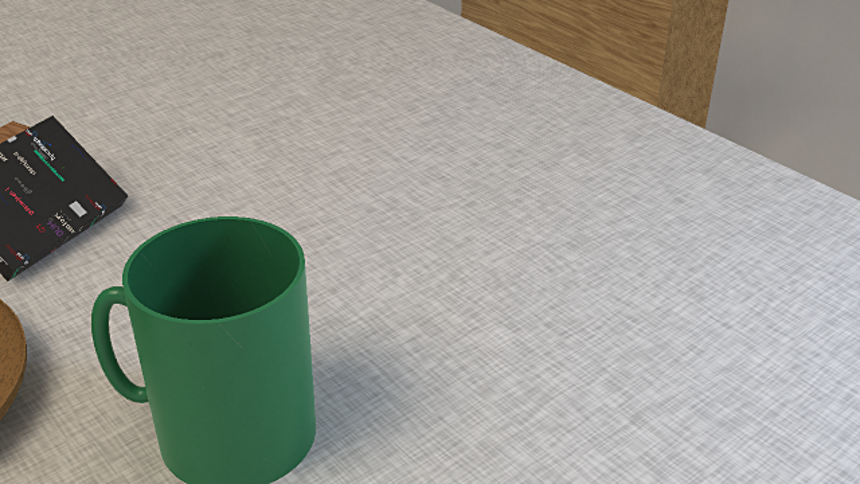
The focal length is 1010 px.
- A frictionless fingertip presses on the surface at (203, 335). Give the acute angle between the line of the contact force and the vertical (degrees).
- 90°
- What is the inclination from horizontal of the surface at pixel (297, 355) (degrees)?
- 89°
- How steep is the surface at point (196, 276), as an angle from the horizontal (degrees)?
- 90°
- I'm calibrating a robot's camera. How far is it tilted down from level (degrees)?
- 35°
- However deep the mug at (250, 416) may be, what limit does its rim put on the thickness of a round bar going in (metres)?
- 0.094 m
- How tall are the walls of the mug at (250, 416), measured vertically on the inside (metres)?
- 0.127 m
